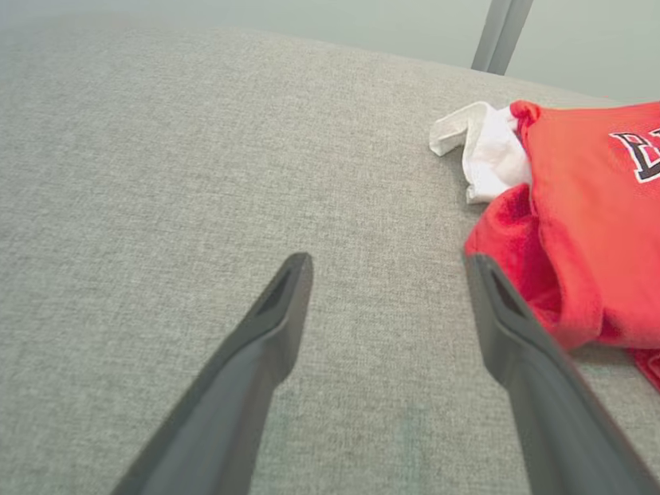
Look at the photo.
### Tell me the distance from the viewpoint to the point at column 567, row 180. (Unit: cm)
That's 18.4cm.

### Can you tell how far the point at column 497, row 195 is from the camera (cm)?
Looks like 18.5cm.

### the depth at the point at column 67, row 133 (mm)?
233mm from the camera.

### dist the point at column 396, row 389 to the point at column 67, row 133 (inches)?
Estimated: 8.9in.

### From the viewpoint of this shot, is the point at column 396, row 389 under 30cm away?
yep

